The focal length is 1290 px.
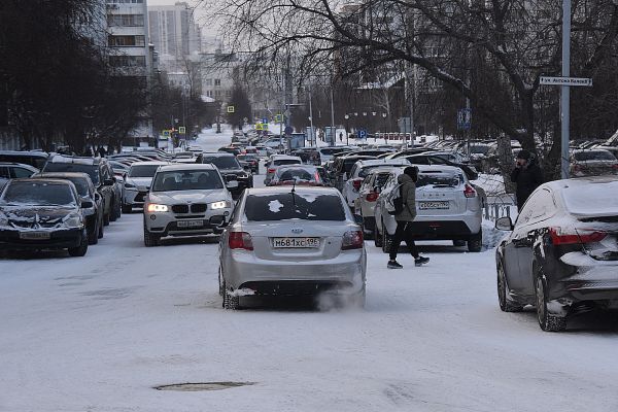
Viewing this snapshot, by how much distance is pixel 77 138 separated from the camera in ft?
261

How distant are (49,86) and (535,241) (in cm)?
3164

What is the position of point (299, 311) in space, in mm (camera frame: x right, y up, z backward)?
(-107, -1160, -14133)

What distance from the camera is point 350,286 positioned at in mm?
14078

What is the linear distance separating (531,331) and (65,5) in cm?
2109

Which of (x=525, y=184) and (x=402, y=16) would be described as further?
(x=402, y=16)

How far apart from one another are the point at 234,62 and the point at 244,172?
16329 millimetres

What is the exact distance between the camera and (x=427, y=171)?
78.8ft

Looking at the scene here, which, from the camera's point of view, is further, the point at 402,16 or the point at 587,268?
the point at 402,16

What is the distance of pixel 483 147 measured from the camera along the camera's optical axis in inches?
2970

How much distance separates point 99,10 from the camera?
3938 centimetres

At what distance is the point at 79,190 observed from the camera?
95.3 feet

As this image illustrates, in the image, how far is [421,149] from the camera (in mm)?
51250

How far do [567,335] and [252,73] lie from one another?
22.6m

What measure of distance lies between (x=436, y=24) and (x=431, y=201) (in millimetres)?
9190

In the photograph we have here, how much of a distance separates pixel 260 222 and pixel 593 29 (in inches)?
677

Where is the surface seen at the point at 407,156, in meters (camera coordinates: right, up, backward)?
(3.36, 1.70, -43.91)

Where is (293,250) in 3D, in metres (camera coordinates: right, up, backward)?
(-0.17, -0.49, -14.05)

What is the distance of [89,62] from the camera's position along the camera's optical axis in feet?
155

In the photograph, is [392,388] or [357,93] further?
[357,93]

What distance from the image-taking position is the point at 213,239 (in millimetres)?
28312

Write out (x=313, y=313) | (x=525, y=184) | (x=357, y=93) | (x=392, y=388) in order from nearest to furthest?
1. (x=392, y=388)
2. (x=313, y=313)
3. (x=525, y=184)
4. (x=357, y=93)

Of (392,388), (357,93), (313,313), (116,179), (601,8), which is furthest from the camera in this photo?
(116,179)
